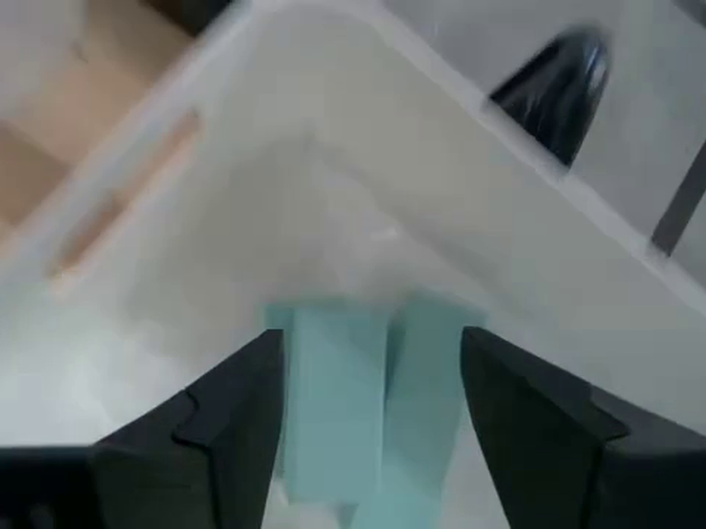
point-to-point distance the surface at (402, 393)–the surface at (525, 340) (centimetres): 6.3
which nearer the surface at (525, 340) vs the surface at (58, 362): surface at (58, 362)
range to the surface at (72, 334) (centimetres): 16.8
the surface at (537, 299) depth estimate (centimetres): 18.6
